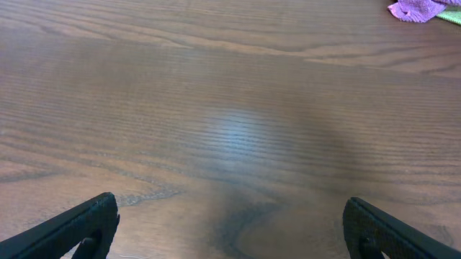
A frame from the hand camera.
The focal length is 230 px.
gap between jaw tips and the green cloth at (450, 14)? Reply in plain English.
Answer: Right now, the green cloth at (450, 14) is 44cm from the gripper tips.
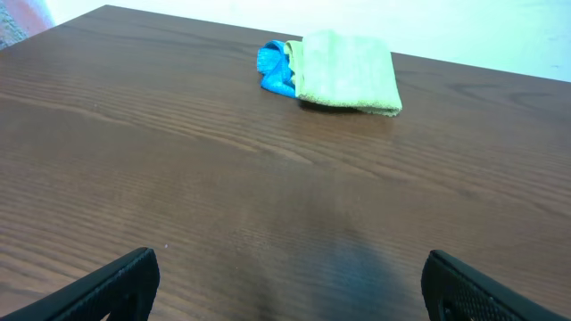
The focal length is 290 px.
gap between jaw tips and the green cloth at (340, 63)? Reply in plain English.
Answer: Right now, the green cloth at (340, 63) is 34cm from the gripper tips.
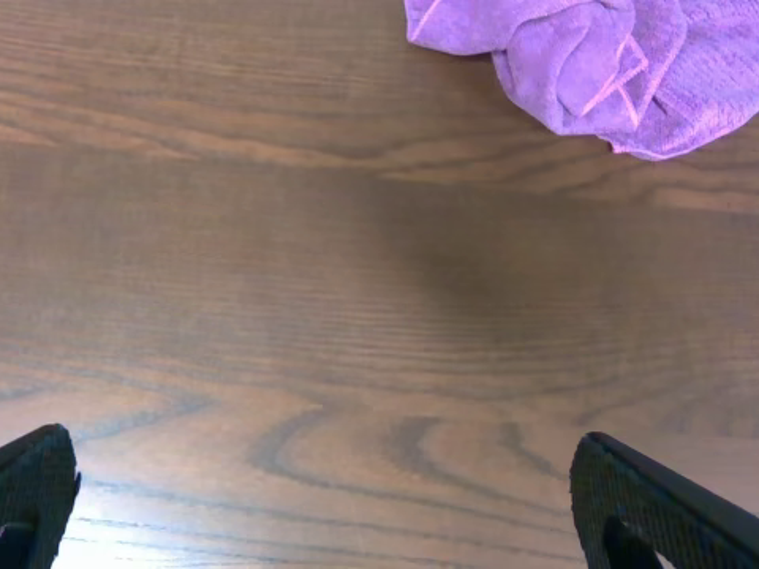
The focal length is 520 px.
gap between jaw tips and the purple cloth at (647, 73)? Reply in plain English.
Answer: Right now, the purple cloth at (647, 73) is 45cm from the gripper tips.
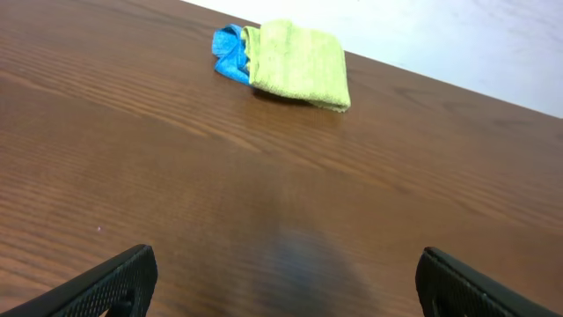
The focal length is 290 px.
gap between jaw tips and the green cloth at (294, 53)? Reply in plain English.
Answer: Right now, the green cloth at (294, 53) is 34cm from the gripper tips.
